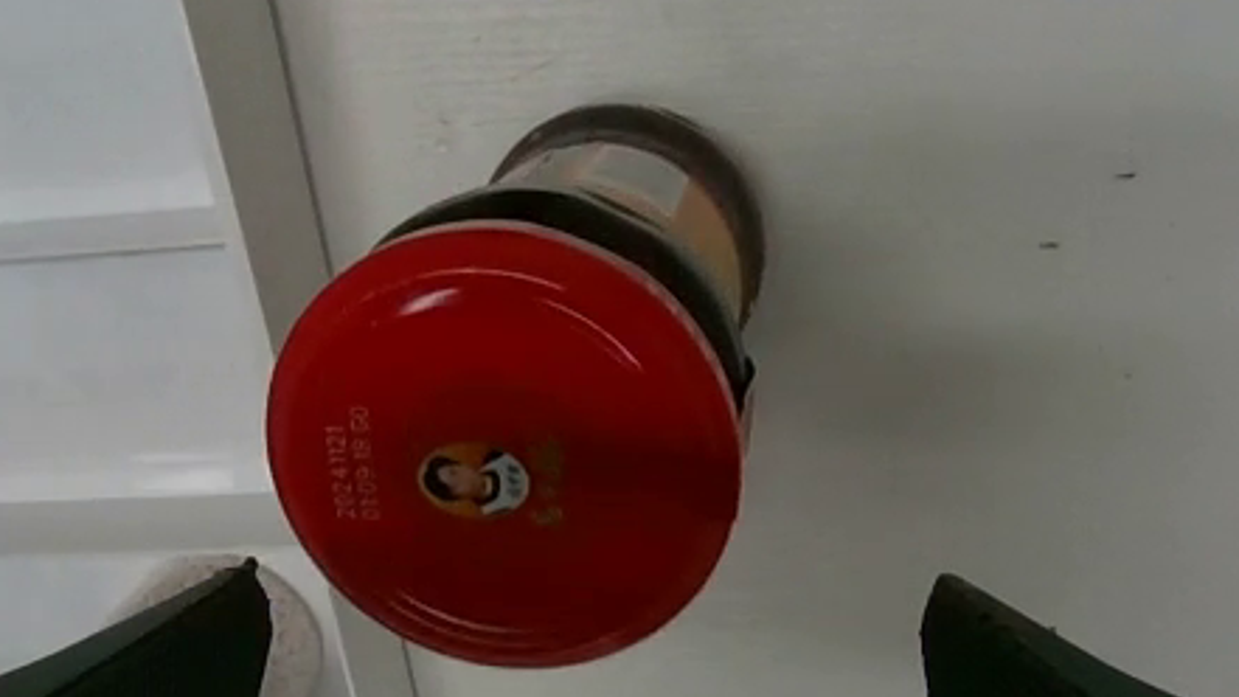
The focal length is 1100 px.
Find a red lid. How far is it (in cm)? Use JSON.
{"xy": [509, 445], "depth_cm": 14.7}
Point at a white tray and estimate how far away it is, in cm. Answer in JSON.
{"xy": [35, 257], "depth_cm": 28.5}
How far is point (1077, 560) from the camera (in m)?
0.29
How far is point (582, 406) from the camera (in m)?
0.14
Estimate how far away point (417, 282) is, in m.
0.14
